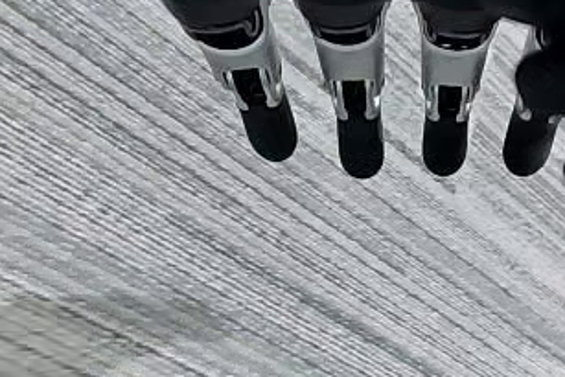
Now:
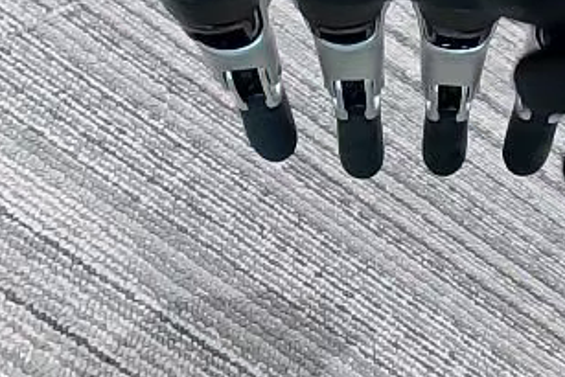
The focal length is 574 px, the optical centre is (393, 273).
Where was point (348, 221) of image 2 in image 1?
out of view
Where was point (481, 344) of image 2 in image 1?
[117, 183]
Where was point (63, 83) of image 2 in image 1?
out of view
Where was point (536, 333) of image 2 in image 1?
[179, 175]
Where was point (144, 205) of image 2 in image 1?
out of view
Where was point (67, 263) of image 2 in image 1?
out of view
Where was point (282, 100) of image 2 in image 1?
on the gripper
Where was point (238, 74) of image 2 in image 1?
on the gripper
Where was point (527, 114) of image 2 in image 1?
on the gripper
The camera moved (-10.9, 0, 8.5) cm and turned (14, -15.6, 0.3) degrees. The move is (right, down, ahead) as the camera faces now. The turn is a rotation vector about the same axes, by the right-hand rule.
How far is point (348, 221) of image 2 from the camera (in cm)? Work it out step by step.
Same point in image 1: out of view, so can't triangulate
Estimated depth ≈ 29.6 cm
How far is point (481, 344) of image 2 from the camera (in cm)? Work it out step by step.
Same point in image 1: (117, 183)
Lens distortion: small
Corrected for the turn = (117, 183) rotated by (-14, 15.6, -0.3) degrees = (293, 327)
Parallax in x = 293 - 481 = -188 px
Pixels from centre = 293 - 393 = -100 px
Depth = (focal length * move right - pixels from centre * move ahead) / parallax = (574 * (-10.9) - (-100) * 8.5) / (-188) = (-6256.6 - (-850)) / (-188) = -5406.6 / (-188) = 28.8 cm
